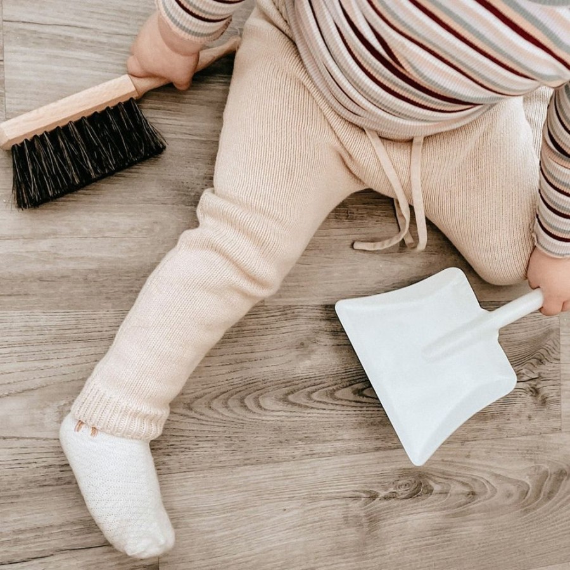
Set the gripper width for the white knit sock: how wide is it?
Approximately 0.054 metres
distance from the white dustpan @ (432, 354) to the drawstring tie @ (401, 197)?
Approximately 0.128 metres
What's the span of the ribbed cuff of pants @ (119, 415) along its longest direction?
Approximately 0.065 metres
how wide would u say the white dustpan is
Approximately 0.137 metres
